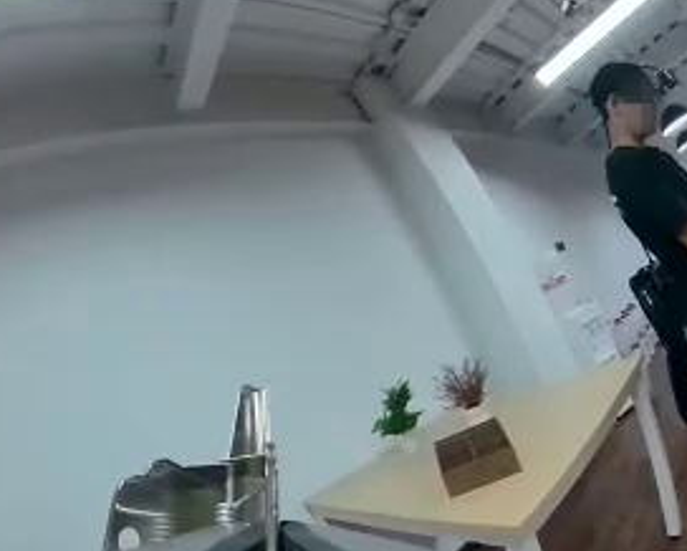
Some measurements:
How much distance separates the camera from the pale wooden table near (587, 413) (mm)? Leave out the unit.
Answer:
976
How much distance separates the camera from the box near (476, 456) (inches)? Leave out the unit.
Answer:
35.0
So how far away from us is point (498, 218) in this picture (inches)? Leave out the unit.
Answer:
101.8
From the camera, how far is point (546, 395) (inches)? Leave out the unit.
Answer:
53.0
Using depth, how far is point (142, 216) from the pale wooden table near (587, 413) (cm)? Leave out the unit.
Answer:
183.3
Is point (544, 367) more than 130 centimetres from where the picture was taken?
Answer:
Yes
